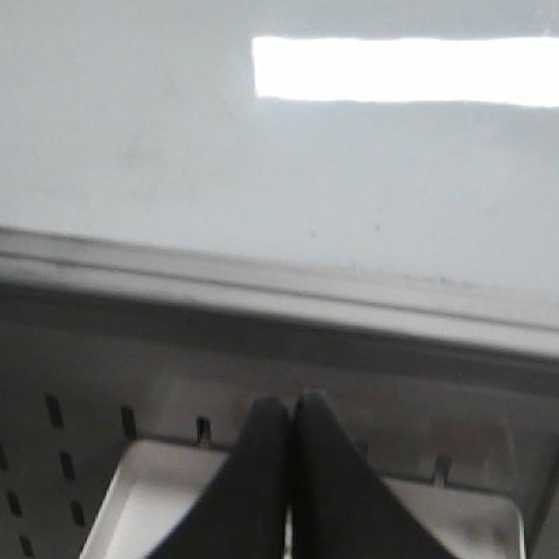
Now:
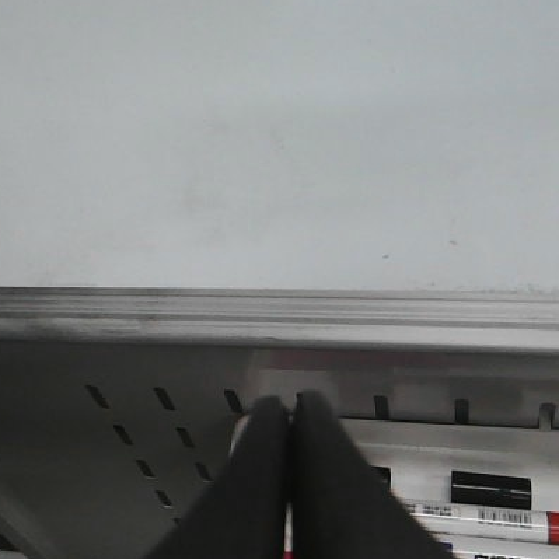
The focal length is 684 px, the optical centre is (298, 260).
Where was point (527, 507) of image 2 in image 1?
out of view
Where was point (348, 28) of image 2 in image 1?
[307, 34]
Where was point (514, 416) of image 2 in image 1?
[411, 470]
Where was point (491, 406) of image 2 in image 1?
[389, 456]
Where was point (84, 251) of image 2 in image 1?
[15, 194]
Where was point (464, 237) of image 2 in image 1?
[388, 226]
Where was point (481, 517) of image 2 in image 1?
out of view
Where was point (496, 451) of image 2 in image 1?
hidden
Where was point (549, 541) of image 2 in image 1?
out of view
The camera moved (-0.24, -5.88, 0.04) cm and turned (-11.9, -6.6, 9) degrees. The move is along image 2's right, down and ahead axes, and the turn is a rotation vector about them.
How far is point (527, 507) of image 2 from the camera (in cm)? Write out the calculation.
Same point in image 1: out of view, so can't triangulate
Depth: about 33.2 cm
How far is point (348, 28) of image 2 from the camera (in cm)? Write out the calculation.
Same point in image 1: (307, 34)
Lens distortion: small
Without the rotation = (307, 34) rotated by (11.9, 6.6, -9) degrees = (340, -144)
Parallax in y = -144 - 28 = -172 px
Pixels from centre = -144 - 260 = -404 px
Depth = (focal length * move down - pixels from centre * move ahead) / parallax = (684 * (-5.88) - (-404) * 0.04) / (-172) = (-4021.92 - (-16.16)) / (-172) = -4005.76 / (-172) = 23.3 cm
